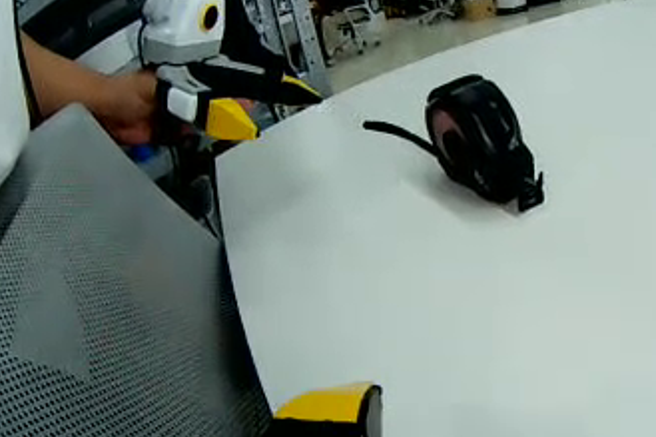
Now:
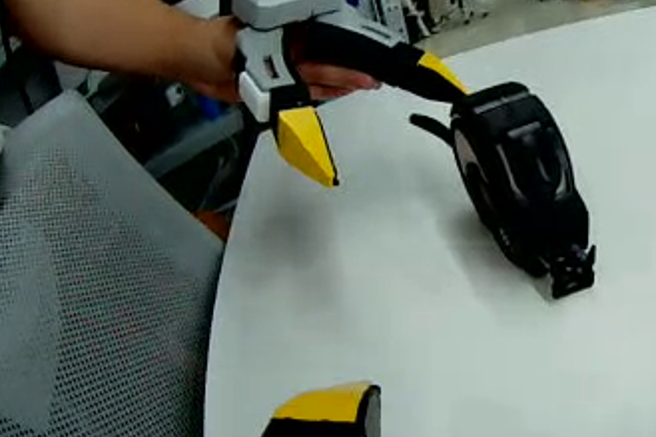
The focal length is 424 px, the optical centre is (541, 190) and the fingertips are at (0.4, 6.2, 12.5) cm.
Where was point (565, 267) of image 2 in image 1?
[524, 190]
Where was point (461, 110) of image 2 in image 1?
[440, 95]
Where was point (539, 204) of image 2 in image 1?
[500, 152]
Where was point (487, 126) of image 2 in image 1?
[462, 103]
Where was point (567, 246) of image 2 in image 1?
[521, 179]
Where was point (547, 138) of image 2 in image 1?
[503, 107]
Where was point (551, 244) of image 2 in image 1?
[512, 177]
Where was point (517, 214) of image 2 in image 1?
[488, 160]
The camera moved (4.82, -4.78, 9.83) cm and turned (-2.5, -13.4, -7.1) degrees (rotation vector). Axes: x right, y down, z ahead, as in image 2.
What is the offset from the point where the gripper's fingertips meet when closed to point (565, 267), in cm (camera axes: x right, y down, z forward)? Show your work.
Match in image 1: (524, 190)
Lens distortion: small
Corrected for the turn = (524, 190) rotated by (2.5, 13.4, 7.1) degrees = (625, 175)
Parallax in y = 175 - 267 = -92 px
Pixels from centre = 175 - 190 = -15 px
Depth = (focal length · move down - pixels from centre · move ahead) / parallax = (424 · (-4.78) - (-15) · 9.83) / (-92) = (-2026.72 - (-147.45)) / (-92) = -1879.27 / (-92) = 20.4 cm
Right of the camera = (x - centre x) · depth / focal length = (565 - 541) · 20.4 / 424 = 1.2 cm
Down from the camera = (y - centre y) · depth / focal length = (267 - 190) · 20.4 / 424 = 3.7 cm
Offset = (right, down, depth) - fingertips = (1.2, 3.7, 20.4) - (0.4, 6.2, 12.5) = (0.8, -2.5, 7.9) cm
Would the fingertips close on that exact spot? no
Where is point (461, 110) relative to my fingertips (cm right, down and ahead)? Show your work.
Match in image 1: (440, 95)
Lens distortion: small
Corrected for the turn = (440, 95) rotated by (2.5, 13.4, 7.1) degrees = (554, 72)
Parallax in x = 554 - 461 = 93 px
Pixels from centre = 554 - 541 = 13 px
Depth = (focal length · move right - pixels from centre · move ahead) / parallax = (424 · 4.82 - 13 · 9.83) / 93 = (2043.68 - 127.79) / 93 = 1915.89 / 93 = 20.6 cm
Right of the camera = (x - centre x) · depth / focal length = (461 - 541) · 20.6 / 424 = -3.9 cm
Down from the camera = (y - centre y) · depth / focal length = (110 - 190) · 20.6 / 424 = -3.9 cm
Offset = (right, down, depth) - fingertips = (-3.9, -3.9, 20.6) - (0.4, 6.2, 12.5) = (-4.3, -10.1, 8.1) cm
Would the fingertips close on that exact spot? no
